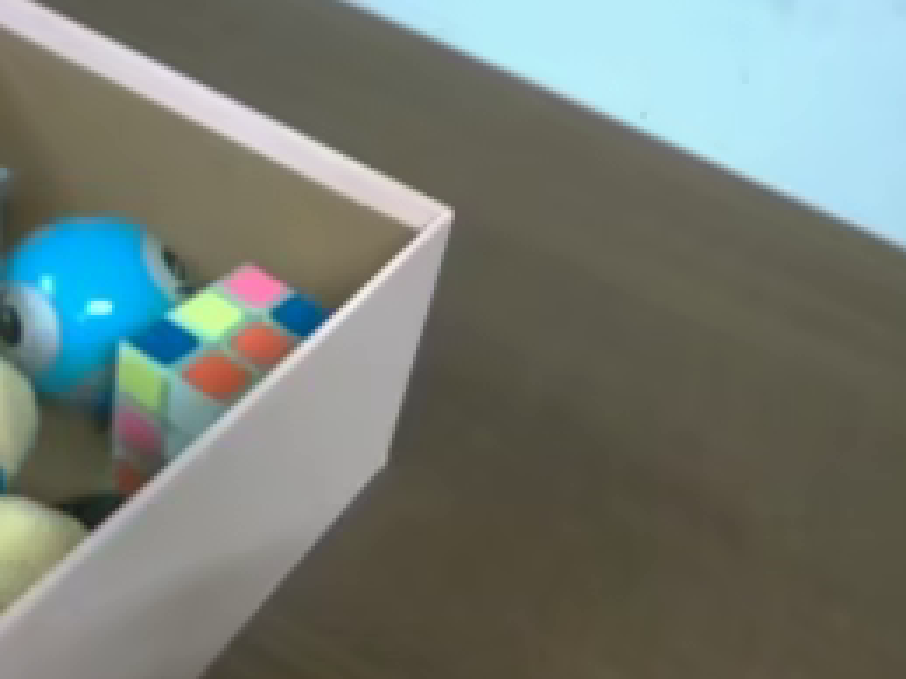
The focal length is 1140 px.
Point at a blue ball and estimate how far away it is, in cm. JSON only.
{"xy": [92, 285], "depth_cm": 33.0}
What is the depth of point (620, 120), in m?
0.637
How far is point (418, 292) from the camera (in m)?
0.323
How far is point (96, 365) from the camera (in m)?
0.332
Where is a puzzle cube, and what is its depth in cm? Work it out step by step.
Location: (201, 355)
Endpoints: (113, 431), (277, 284)
Apparent size = √((277 − 113)² + (431 − 284)²) = 220 px
True size ≈ 6.3 cm
Depth = focal length × true size / apparent size = 1140 × 6.3 / 220 = 32.6 cm
